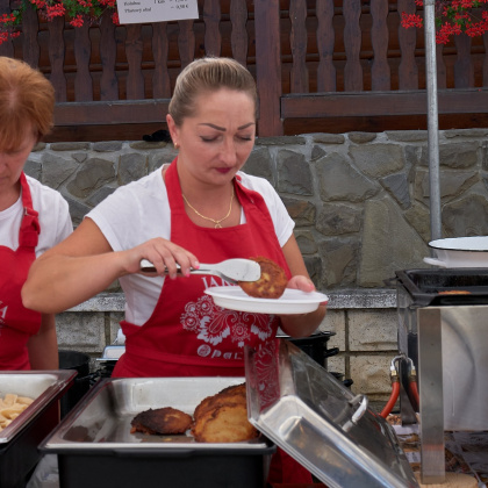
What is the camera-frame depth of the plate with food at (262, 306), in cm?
168.3
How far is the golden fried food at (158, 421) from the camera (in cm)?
163.3
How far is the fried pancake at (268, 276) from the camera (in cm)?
184.8
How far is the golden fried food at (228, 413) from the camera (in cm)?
153.9
